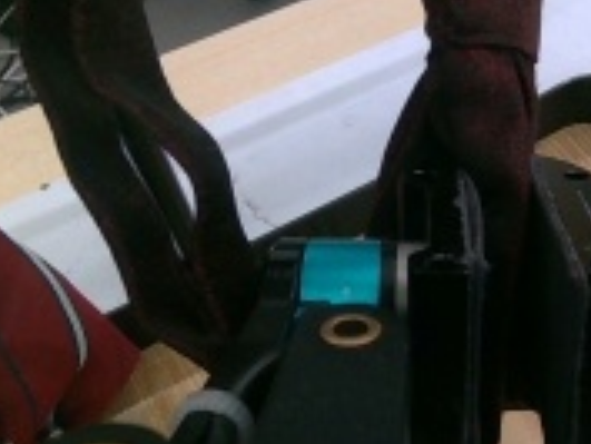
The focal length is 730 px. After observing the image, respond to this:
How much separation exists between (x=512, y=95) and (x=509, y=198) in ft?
0.043

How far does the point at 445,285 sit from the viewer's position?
0.255ft

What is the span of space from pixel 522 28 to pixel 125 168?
0.056m

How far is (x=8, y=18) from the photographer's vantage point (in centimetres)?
142.7

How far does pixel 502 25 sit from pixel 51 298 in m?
0.125

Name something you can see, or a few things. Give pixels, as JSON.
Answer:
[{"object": "dark red cloth tie", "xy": [475, 48]}]

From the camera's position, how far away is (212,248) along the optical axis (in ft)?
0.328

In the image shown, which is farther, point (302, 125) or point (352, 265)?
point (302, 125)

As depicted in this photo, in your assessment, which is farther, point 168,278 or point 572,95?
point 572,95

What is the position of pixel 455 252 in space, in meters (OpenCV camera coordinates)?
(0.018, 0.003, 0.081)

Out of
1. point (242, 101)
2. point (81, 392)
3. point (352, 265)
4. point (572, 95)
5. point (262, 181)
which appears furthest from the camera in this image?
point (242, 101)

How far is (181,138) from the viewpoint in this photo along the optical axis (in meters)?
0.101

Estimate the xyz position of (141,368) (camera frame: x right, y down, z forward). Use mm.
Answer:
(-40, 39, 208)

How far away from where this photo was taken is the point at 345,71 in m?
0.285

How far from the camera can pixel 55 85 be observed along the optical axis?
102 millimetres

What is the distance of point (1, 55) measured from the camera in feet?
4.483

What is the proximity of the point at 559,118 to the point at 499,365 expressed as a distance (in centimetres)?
16.4

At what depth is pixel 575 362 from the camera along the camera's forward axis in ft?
0.247
